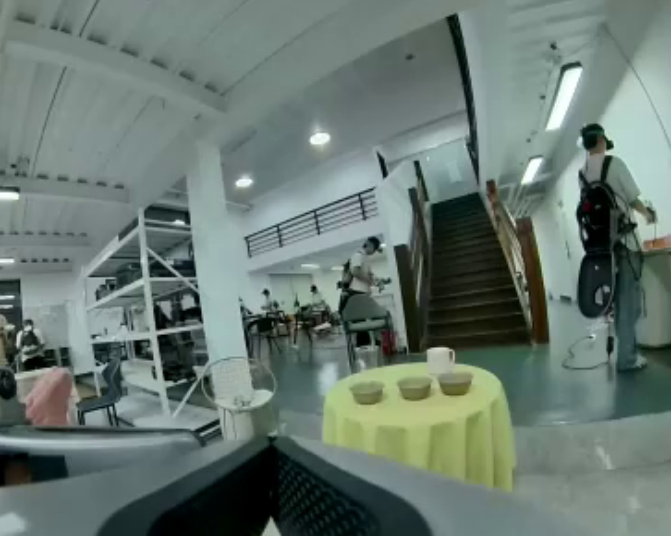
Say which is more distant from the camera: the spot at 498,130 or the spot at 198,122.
The spot at 498,130 lies farther out.
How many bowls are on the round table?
Three bowls
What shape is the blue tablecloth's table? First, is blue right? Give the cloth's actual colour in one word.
Yellow
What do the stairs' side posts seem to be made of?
They seem to be made of dark brown wood.
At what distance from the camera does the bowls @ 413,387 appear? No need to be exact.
The depth is 0.8 meters.
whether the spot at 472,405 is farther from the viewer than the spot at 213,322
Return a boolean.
False
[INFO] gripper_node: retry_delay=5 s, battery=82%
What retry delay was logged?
5 s
